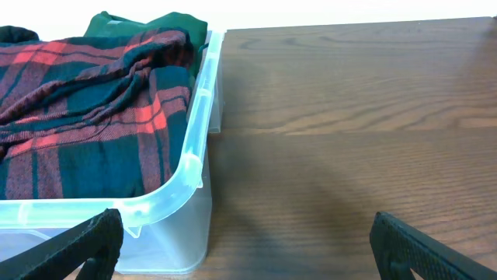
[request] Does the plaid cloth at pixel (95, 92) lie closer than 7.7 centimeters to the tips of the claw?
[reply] nope
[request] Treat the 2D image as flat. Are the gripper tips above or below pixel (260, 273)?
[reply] The gripper tips appear above pixel (260, 273) in the 2D image.
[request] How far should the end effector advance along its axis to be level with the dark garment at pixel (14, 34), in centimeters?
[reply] The dark garment at pixel (14, 34): 23 centimeters.
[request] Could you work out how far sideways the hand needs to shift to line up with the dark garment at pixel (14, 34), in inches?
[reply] Something like 10 inches left.
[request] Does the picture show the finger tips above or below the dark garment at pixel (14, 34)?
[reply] In the picture, the finger tips are below the dark garment at pixel (14, 34).
